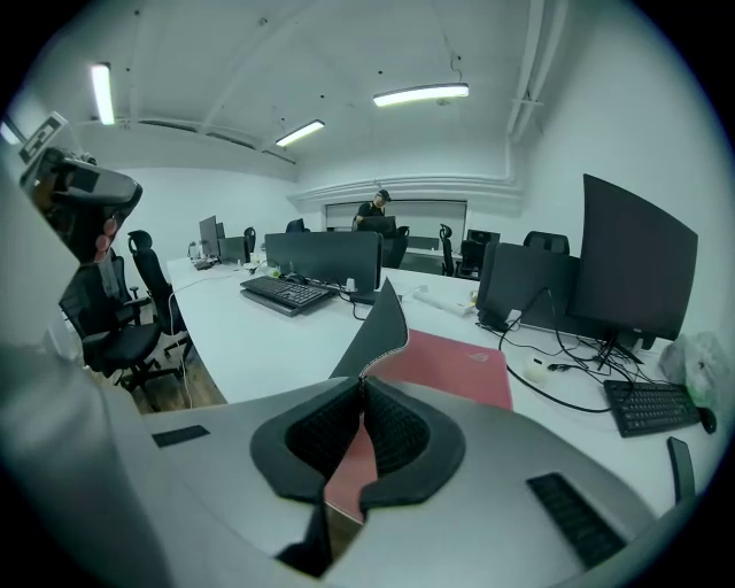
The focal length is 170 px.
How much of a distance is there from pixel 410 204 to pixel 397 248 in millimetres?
2678

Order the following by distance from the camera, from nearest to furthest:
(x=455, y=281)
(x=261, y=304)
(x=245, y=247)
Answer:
(x=261, y=304) < (x=455, y=281) < (x=245, y=247)

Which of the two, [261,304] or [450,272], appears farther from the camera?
[450,272]

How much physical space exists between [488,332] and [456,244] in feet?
10.816

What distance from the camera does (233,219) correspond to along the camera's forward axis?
3.050 meters

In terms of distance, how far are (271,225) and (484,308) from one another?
4728 mm

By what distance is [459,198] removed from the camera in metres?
2.831

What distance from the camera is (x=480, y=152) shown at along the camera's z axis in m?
2.152

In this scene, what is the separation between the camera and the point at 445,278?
1.046 m

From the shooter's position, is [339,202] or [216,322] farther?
[339,202]

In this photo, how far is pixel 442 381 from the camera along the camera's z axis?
10.66 inches

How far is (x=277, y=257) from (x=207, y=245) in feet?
3.935

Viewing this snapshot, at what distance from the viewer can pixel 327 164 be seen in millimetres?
3691

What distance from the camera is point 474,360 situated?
32.1 cm

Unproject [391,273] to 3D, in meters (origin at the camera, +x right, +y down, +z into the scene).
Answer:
(0.169, -0.103, 1.098)

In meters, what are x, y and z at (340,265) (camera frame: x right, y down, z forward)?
(-0.107, -0.106, 0.754)

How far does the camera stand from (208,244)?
1371 millimetres

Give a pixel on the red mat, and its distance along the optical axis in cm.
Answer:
(454, 361), 32.1 cm
